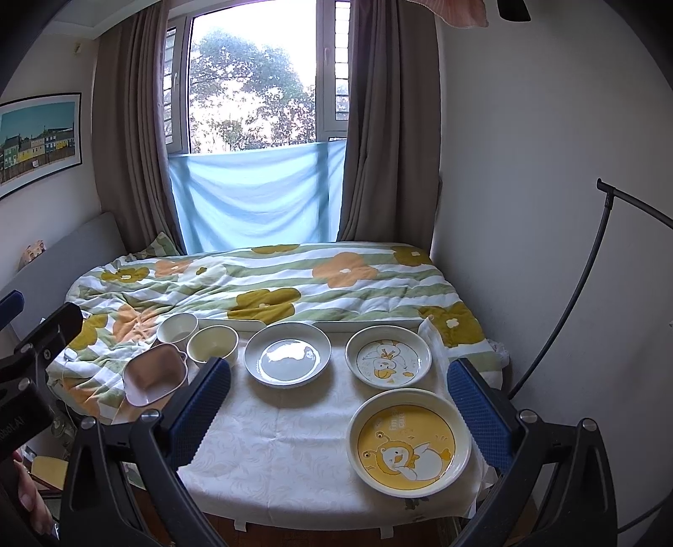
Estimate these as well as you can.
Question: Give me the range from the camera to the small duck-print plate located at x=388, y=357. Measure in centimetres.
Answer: That's 52.3 cm.

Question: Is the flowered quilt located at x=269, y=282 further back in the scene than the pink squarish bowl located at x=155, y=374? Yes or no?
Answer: yes

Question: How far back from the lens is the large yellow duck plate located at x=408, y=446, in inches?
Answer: That's 13.6 in.

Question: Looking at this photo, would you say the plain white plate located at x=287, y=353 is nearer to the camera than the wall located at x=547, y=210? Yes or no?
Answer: yes

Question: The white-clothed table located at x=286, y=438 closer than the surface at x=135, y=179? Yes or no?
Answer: yes

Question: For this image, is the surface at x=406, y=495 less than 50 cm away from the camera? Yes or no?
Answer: yes

